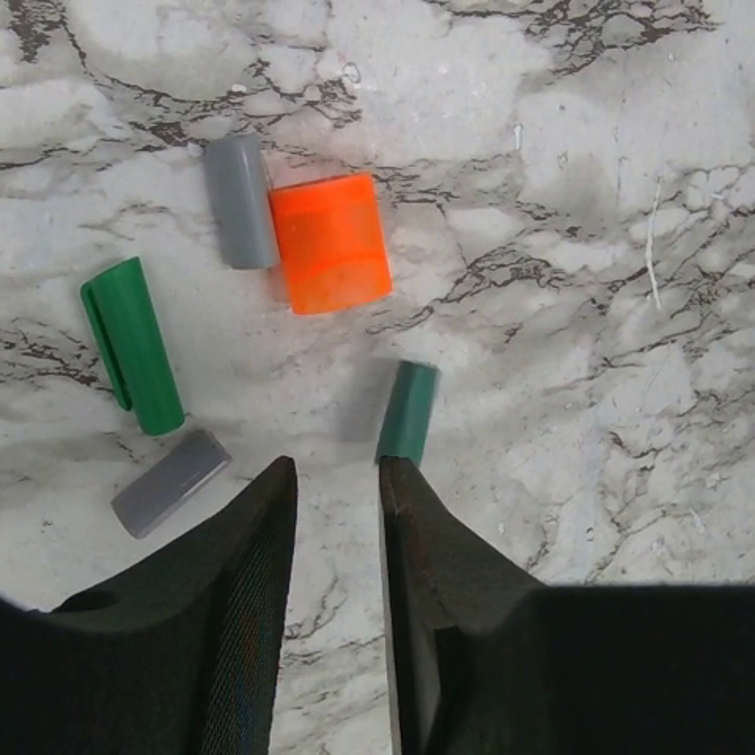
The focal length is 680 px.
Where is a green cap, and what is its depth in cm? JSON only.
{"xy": [117, 299], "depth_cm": 15.2}
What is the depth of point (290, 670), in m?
0.21
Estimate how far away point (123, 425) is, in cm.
17.0
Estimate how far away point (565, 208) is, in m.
0.20
